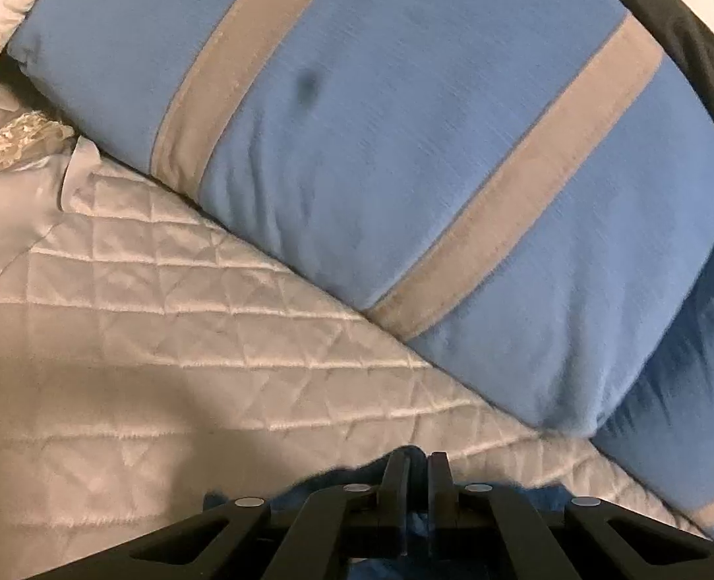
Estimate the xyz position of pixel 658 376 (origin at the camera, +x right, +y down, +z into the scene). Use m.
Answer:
(0.238, 0.064, 0.327)

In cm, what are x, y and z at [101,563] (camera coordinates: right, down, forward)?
(-4.4, 4.2, 6.3)

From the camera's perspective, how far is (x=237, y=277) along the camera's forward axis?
31.7 centimetres

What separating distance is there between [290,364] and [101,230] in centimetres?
15.2

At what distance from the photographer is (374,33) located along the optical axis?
256 mm

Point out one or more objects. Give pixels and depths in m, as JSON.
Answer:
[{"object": "cream quilted bedspread", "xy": [128, 341], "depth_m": 0.242}]

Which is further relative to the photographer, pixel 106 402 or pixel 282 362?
pixel 282 362

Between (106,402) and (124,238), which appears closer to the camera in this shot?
(106,402)

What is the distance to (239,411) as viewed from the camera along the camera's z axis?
0.25 metres

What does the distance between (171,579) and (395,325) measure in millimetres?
286

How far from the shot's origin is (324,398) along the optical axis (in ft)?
0.94

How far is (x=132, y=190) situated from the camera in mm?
314

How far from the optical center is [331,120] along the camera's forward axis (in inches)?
10.75

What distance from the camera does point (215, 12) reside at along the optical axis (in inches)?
9.81

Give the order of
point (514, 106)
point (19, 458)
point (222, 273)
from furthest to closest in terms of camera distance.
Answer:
point (222, 273) > point (514, 106) > point (19, 458)

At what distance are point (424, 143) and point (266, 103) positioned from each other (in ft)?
0.32

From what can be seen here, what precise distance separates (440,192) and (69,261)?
0.743 ft

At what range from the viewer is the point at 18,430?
0.17m
